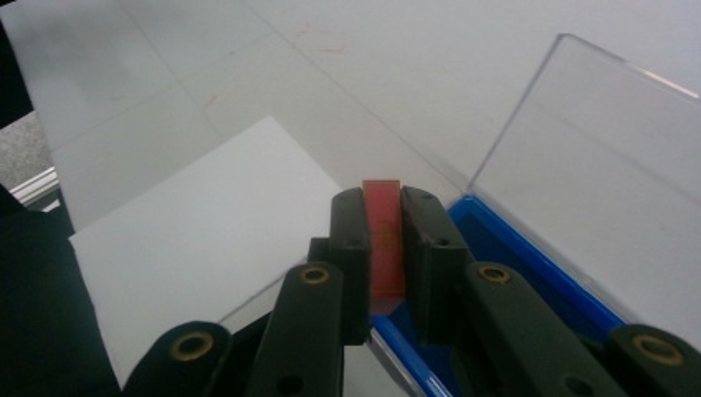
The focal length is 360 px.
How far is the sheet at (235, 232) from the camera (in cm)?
19.7
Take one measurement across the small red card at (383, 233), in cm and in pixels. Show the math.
Real size ≈ 4.0 cm
Endpoints: (380, 181), (390, 313)
Size in pixels = √((390 − 380)² + (313 − 181)²) = 132 px
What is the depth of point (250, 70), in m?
0.285
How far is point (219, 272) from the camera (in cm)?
19.7
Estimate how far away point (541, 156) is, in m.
0.214
